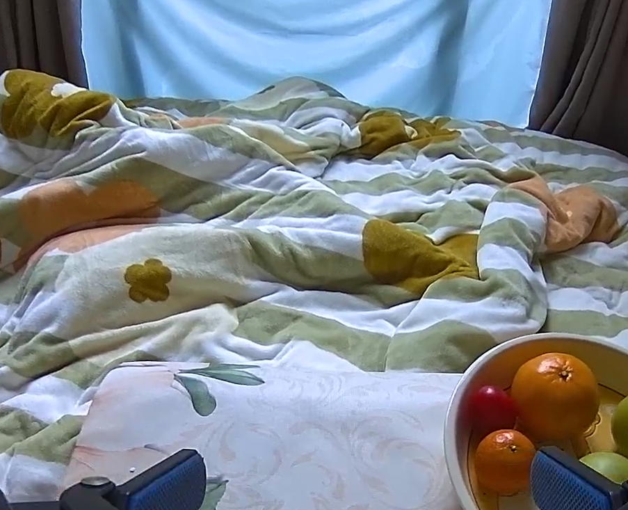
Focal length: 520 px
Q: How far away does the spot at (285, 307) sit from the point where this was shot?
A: ~26.0 in.
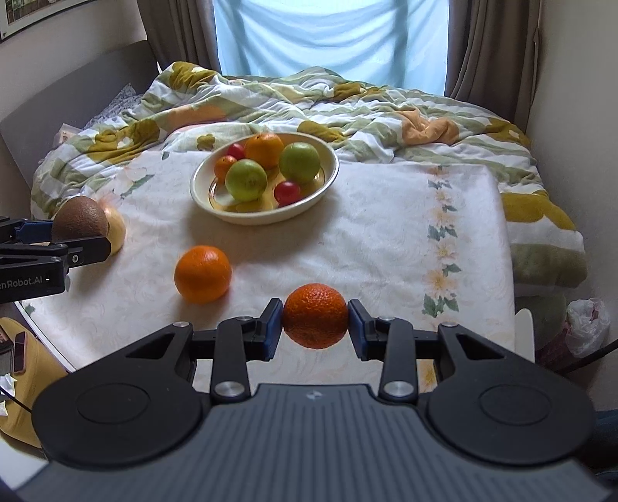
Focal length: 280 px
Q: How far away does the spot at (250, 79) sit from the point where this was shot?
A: ~50.6 in.
